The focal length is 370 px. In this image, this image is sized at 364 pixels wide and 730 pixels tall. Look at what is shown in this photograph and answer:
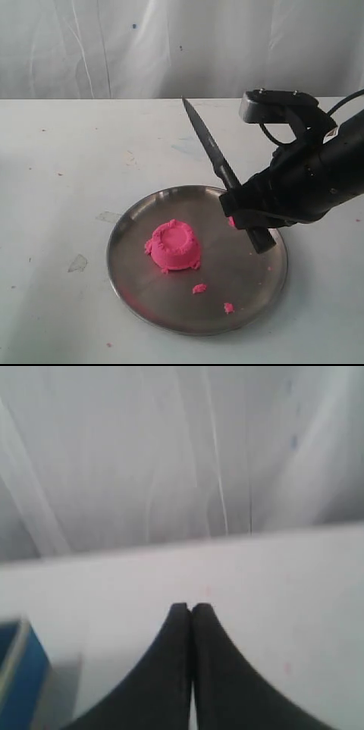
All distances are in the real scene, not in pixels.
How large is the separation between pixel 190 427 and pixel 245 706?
1.627ft

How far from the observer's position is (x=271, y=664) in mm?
417

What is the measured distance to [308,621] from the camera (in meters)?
0.47

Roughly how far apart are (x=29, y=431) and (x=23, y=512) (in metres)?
0.13

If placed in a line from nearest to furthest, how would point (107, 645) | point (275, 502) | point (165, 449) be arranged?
point (107, 645), point (165, 449), point (275, 502)

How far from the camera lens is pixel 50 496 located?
22.37 inches

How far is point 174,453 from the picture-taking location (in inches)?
21.39

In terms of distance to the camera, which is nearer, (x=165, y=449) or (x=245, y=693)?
(x=245, y=693)

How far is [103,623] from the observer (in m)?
0.50

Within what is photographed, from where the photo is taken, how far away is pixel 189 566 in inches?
23.40

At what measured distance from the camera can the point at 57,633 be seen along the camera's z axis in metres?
0.49

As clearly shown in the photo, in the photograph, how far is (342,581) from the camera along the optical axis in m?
0.53

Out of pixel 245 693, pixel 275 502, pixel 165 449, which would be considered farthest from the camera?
pixel 275 502

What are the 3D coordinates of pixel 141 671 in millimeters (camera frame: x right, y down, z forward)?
(-8, 26, 79)

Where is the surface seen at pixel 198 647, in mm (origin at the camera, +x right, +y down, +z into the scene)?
(4, 24, 90)

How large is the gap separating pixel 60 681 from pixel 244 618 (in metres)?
0.23

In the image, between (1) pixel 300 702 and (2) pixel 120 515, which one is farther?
(2) pixel 120 515

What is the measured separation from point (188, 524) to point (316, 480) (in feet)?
0.71

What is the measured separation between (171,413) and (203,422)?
0.05 m

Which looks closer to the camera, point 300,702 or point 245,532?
point 300,702

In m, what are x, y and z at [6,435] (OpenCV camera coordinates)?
(-0.238, -0.153, 0.507)

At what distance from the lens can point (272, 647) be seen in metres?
0.44

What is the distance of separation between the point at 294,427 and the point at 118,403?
0.25 meters
